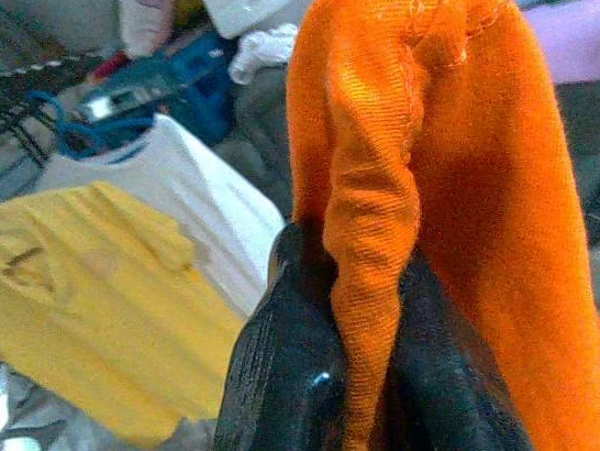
The spot at (498,112) is how far from the camera? A rough figure will do. Spell it out. Seven centimetres.
Work out how far the spot at (571,312) is from the camera's viewpoint. A rough figure will do. Spell it out. Eight centimetres.
the depth at the spot at (150,245)? A rough figure will do. Spell it out. Eighty-four centimetres.
